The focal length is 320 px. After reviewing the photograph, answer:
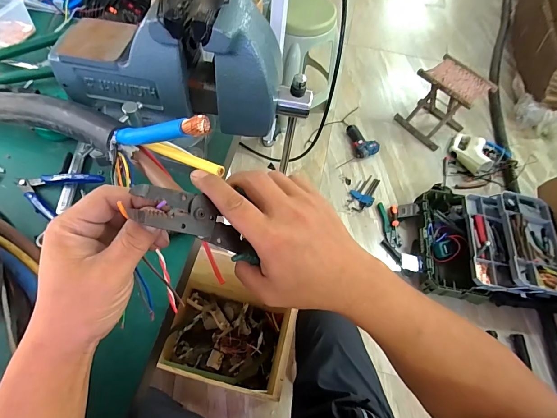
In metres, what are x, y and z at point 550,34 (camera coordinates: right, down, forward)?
(1.548, -0.990, 1.995)

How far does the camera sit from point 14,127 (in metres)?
0.47

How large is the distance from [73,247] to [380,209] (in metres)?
1.41

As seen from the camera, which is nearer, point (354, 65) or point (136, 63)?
point (136, 63)

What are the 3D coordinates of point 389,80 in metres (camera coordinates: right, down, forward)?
(0.686, -0.803, 2.116)

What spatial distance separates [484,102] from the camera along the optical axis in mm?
1961

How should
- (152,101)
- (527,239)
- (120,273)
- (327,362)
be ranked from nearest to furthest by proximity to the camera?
(120,273), (152,101), (327,362), (527,239)

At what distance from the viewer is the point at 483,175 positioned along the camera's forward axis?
1640 millimetres

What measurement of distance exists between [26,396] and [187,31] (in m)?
0.36

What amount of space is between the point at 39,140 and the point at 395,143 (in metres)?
1.63

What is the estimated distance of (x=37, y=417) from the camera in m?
0.20

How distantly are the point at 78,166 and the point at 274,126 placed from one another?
1.31 m

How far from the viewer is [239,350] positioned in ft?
3.29

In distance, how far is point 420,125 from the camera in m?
1.92

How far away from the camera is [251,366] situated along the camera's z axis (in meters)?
1.01

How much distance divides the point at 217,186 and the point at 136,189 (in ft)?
0.18

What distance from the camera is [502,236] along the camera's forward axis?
1283 mm

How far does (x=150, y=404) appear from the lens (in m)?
0.58

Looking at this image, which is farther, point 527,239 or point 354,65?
point 354,65

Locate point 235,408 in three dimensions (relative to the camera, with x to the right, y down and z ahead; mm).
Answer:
(-145, 658, 1025)

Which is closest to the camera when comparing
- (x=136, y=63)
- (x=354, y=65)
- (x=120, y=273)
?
(x=120, y=273)

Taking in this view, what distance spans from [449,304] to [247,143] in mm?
1139

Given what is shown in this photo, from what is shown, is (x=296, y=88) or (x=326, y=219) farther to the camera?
(x=296, y=88)
